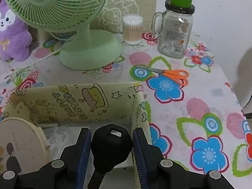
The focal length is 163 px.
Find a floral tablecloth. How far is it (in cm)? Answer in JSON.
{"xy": [192, 111], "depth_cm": 29.1}
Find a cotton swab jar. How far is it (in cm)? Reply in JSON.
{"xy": [132, 27], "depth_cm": 40.2}
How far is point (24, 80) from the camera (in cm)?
38.1
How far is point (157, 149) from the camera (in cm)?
9.3
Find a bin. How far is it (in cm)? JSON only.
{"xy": [59, 135], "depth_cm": 24.1}
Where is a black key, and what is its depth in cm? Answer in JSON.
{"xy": [110, 145], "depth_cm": 11.3}
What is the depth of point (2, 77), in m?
0.402
